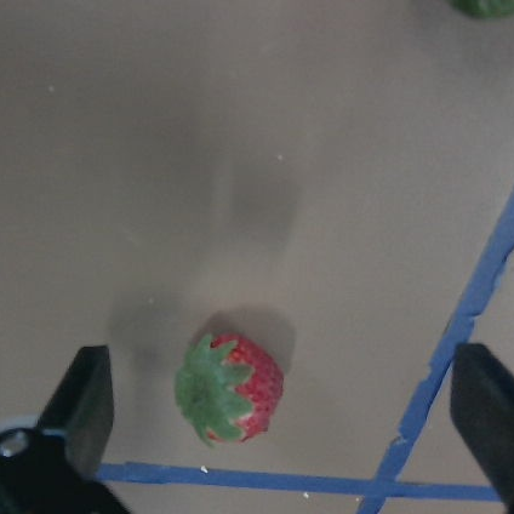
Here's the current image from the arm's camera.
Report the depth value at the strawberry @ (227,381).
A: 0.28 metres
B: 0.16 metres
B
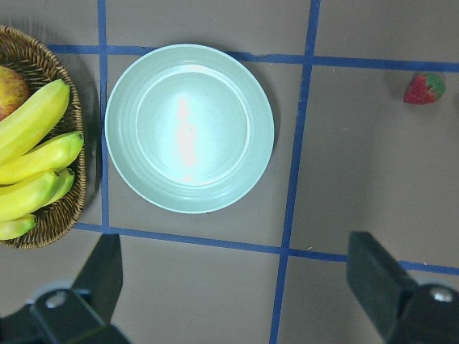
Report the depth value at the strawberry @ (425,89).
A: 3.08 metres
B: 0.38 metres
C: 1.53 metres
D: 0.76 metres
B
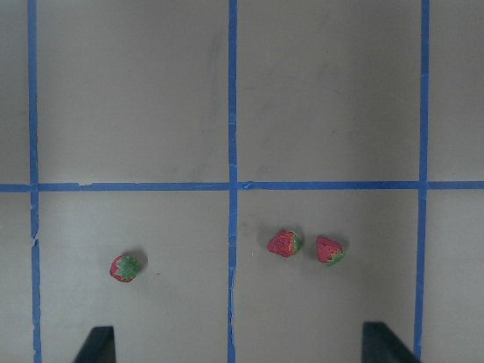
Report the depth value at the strawberry @ (284,245).
A: 0.48 metres
B: 1.00 metres
A
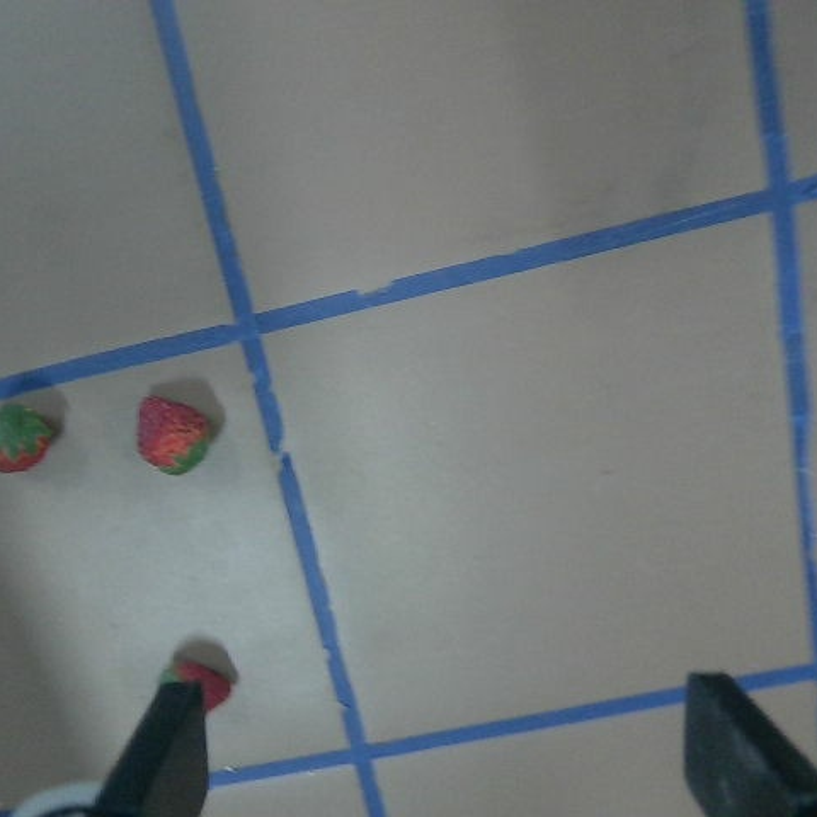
Report the depth value at the strawberry @ (176,433).
A: 0.60 metres
B: 1.02 metres
C: 0.36 metres
C
